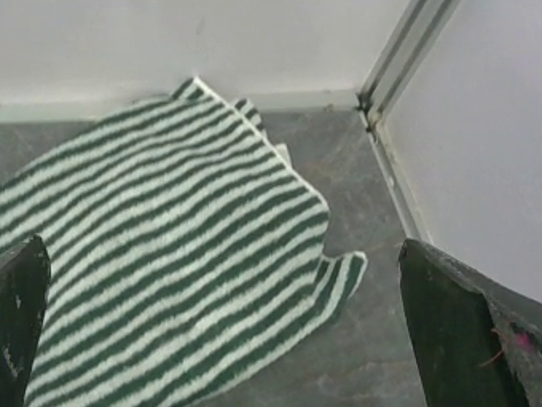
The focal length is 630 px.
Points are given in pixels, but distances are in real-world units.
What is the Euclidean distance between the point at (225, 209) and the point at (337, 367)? 15.7 centimeters.
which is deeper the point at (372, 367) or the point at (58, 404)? The point at (372, 367).
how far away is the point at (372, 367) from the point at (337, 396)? 4.1 centimeters.
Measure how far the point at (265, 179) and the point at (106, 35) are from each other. 19.2 centimeters.
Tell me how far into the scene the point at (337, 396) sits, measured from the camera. 50.3 centimeters.
